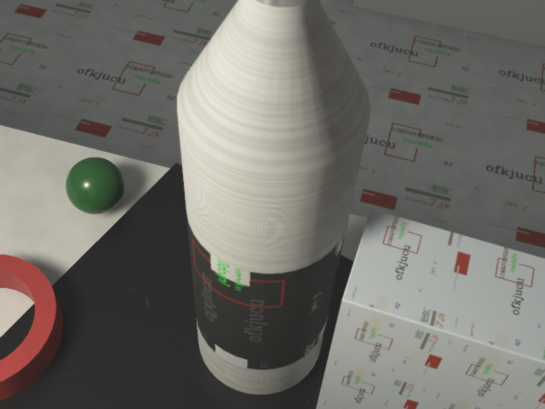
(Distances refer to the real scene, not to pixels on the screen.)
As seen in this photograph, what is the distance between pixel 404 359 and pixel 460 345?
0.037 metres

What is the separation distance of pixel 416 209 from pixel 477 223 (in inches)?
5.35

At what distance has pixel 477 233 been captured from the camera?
1.559 meters

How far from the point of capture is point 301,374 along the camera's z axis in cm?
47.7

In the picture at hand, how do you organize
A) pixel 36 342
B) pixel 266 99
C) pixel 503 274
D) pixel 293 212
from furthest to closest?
pixel 36 342, pixel 503 274, pixel 293 212, pixel 266 99

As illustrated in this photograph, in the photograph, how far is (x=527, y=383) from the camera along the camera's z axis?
0.348 m

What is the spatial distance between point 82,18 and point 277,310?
1742 mm

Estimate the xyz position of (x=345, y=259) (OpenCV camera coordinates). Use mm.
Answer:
(56, 43, 549)

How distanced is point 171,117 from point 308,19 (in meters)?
1.493

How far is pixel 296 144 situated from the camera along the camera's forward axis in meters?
0.291

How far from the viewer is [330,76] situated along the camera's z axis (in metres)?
0.288

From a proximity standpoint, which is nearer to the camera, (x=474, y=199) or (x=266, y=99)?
(x=266, y=99)

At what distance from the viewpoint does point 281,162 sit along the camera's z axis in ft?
0.963

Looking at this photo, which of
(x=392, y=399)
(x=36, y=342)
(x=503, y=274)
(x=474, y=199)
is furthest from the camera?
(x=474, y=199)

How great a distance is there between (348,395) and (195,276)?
0.384 ft

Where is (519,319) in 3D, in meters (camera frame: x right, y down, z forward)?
(0.119, 0.055, 0.342)

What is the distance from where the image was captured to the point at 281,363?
1.460 feet

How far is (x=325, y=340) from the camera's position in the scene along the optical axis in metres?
0.507

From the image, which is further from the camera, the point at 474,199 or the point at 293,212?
the point at 474,199

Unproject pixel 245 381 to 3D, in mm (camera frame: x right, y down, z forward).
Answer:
(-18, 116, 465)

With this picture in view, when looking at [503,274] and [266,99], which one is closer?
[266,99]

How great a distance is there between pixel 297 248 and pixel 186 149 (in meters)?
0.073

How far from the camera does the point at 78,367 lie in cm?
48.7
